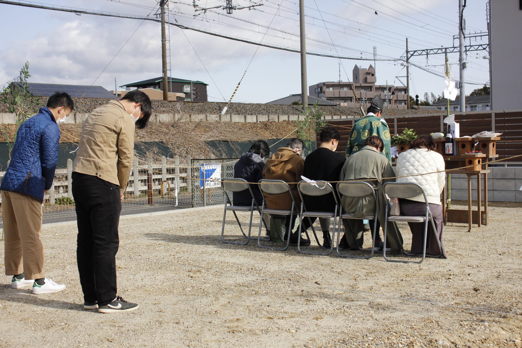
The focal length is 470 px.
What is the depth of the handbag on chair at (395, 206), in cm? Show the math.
Endpoints: (395, 197), (395, 215)
Actual size ≈ 18.6 cm
Apparent size = 215 − 197 = 18 px
Distance from the camera = focal length × actual size / apparent size = 470 × 18.6 / 18 = 485.7 cm
